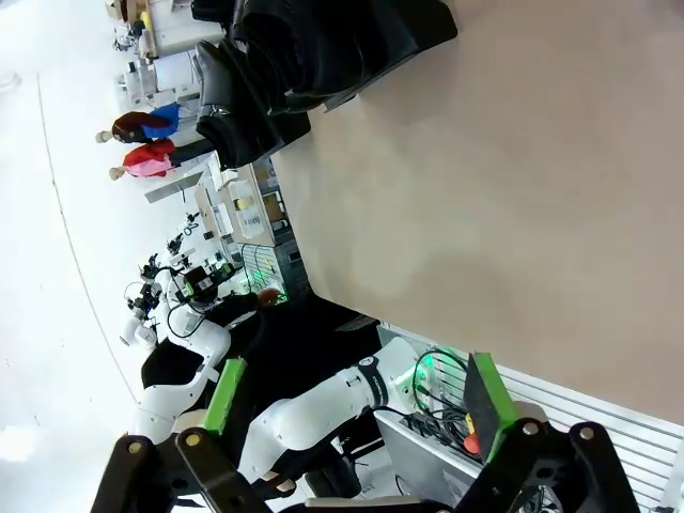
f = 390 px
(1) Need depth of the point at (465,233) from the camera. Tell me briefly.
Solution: Estimated at 440 mm.
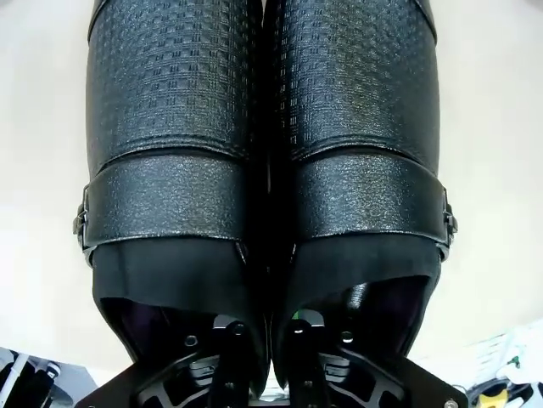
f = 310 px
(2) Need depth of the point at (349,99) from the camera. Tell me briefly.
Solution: Estimated at 96 mm.
